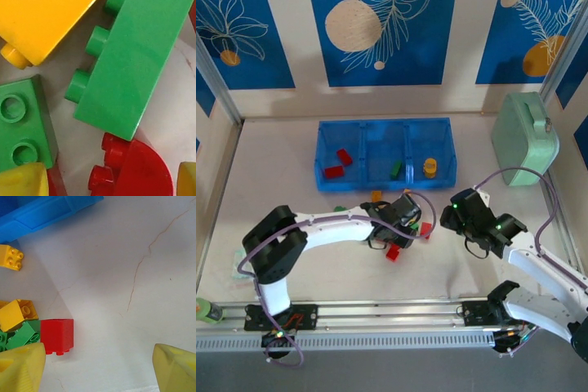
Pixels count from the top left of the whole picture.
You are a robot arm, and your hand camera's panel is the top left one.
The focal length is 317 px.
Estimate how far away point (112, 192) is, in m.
0.105
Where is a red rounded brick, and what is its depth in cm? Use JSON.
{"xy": [127, 194], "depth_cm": 9.8}
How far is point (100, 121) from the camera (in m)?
0.094
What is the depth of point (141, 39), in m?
0.094
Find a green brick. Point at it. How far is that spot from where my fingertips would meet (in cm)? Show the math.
Where the fingertips would meet: at (112, 178), depth ≈ 9.4 cm
Green brick: at (131, 58), depth ≈ 9.4 cm
Ahead = object depth - fingertip depth = 9.4 - 9.4 = 0.0 cm
Right of the fingertips ≈ 0.6 cm
Down from the fingertips ≈ -3.6 cm
Straight-line distance = √(ahead² + right² + down²) = √(0.0² + 0.6² + (-3.6)²) = 3.6 cm
